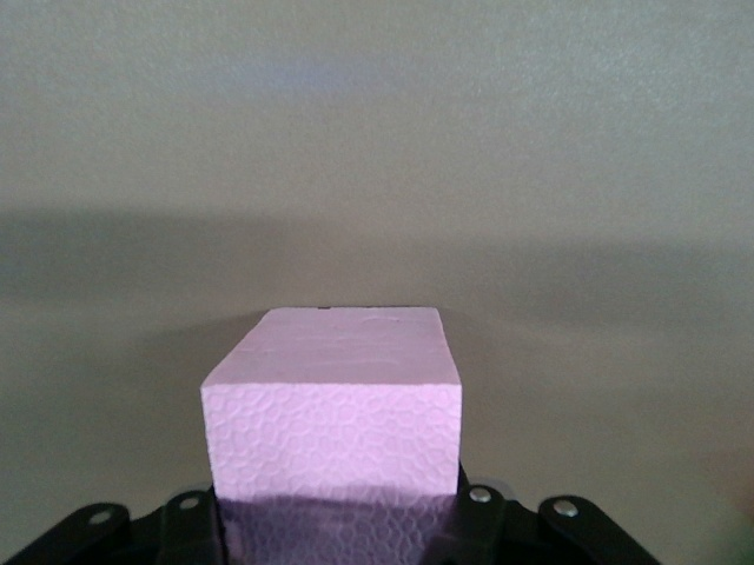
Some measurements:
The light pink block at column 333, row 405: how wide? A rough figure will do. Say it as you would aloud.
six centimetres
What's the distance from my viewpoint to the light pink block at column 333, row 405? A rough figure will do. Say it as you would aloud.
ten centimetres
